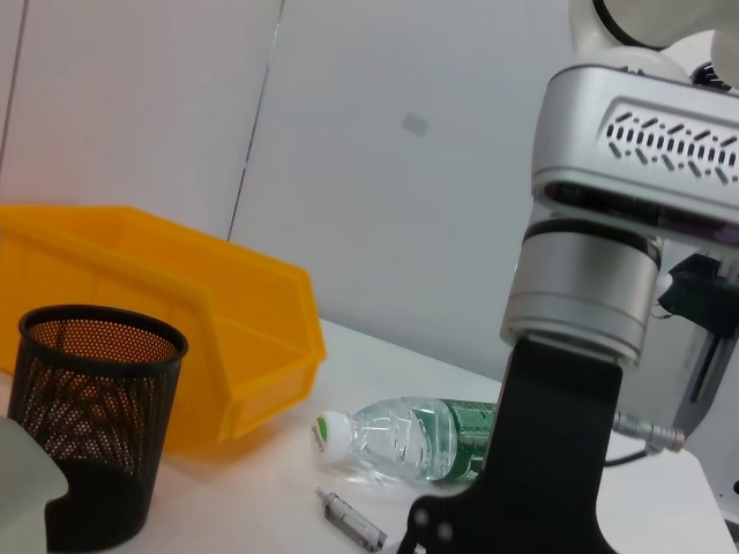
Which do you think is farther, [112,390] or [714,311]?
[714,311]

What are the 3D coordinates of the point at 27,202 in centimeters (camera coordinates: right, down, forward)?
(-26.8, -6.2, 57.0)

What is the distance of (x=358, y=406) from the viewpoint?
24.87 inches

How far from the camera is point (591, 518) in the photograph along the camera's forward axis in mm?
265

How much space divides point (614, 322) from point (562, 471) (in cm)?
6.0

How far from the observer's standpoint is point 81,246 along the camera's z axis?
477 mm

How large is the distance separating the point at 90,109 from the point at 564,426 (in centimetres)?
49.7

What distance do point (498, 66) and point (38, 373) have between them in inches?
25.23

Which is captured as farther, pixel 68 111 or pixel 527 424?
pixel 68 111

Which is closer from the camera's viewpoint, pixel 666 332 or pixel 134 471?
pixel 134 471

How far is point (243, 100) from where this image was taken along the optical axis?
855mm

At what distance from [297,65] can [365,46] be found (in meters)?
0.09

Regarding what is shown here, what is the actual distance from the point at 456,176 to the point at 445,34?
0.16 meters

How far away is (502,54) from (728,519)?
1572 mm

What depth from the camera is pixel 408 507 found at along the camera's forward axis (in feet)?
1.59

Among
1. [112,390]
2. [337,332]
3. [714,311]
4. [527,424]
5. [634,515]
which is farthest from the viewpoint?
[714,311]

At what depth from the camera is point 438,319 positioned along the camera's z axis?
87.4 centimetres

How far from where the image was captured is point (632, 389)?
2.11 meters

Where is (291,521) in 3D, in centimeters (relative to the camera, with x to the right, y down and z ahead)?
(-4.3, 14.7, 43.2)

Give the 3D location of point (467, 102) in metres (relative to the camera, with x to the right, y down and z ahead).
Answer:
(0.124, -0.209, 0.830)

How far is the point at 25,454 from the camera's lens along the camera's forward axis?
1.070ft

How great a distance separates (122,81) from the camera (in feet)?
2.08

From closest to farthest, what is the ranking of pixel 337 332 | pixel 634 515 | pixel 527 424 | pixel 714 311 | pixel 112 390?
pixel 527 424 < pixel 112 390 < pixel 634 515 < pixel 337 332 < pixel 714 311
